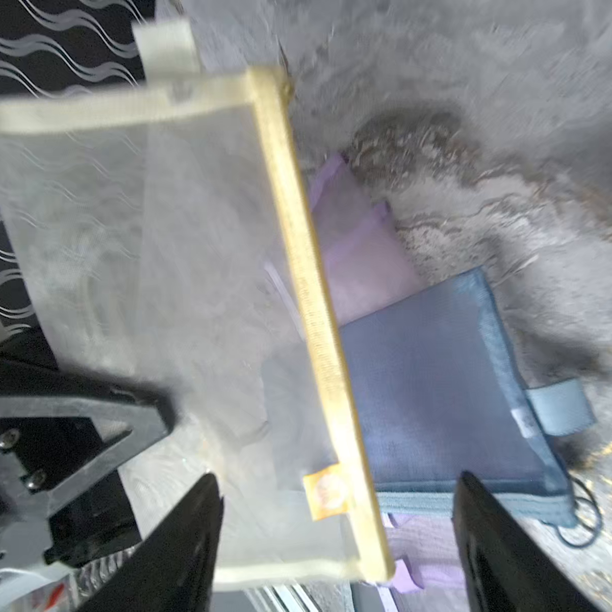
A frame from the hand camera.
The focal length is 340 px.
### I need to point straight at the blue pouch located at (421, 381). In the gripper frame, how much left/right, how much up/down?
5.2 cm right, 5.9 cm down.

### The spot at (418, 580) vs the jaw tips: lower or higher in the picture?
Lower.

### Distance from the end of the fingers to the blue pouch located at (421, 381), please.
14.4 cm.

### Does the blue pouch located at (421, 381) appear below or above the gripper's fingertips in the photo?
Above.

